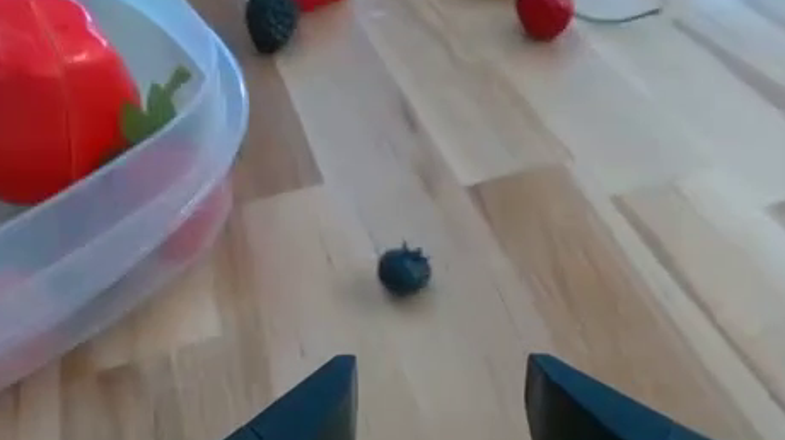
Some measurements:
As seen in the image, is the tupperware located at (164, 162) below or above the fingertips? above
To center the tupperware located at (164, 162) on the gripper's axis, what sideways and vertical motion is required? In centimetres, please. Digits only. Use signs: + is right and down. (-6.7, -3.6)
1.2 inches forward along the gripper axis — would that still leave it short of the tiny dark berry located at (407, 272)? yep
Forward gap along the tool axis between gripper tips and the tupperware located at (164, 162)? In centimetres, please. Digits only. 3.9
